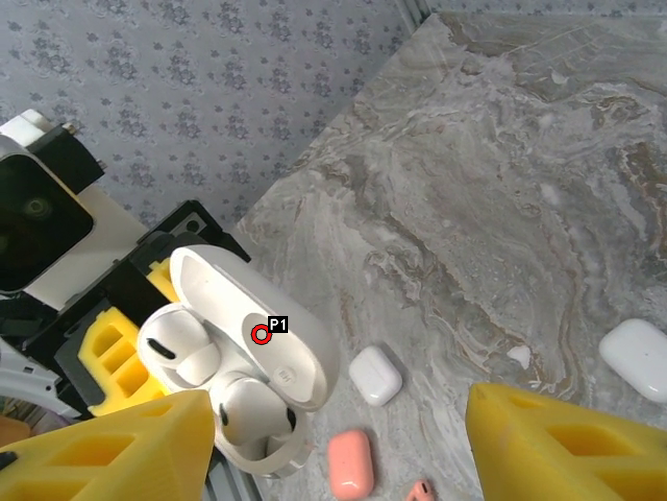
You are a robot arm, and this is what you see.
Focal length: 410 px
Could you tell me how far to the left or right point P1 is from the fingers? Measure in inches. Best guess: 0.8 in left.
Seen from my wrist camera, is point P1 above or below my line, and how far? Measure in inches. Shift 0.3 in up to line up.
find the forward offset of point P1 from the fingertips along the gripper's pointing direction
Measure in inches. 0.6 in or so.
